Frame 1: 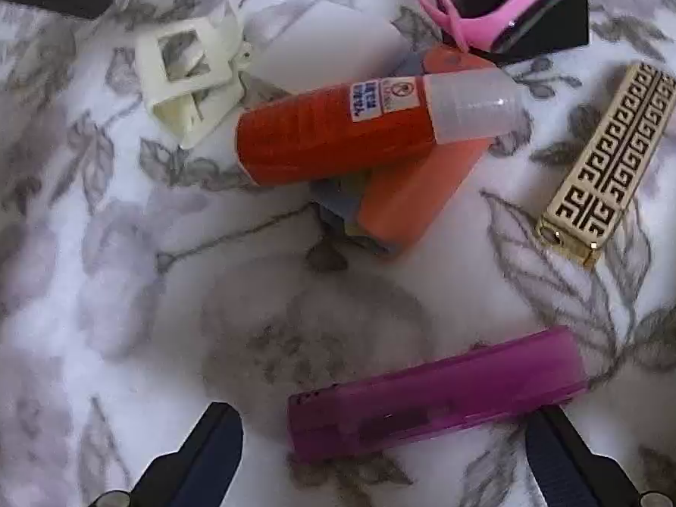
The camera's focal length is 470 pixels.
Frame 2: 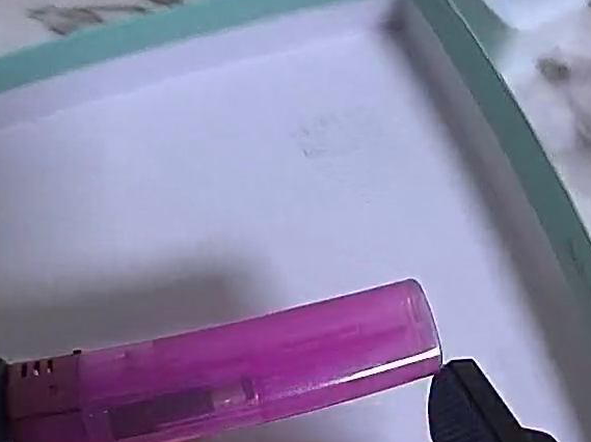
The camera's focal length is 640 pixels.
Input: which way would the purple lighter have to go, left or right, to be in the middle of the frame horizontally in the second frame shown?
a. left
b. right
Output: b.
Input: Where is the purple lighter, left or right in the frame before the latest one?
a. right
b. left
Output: a.
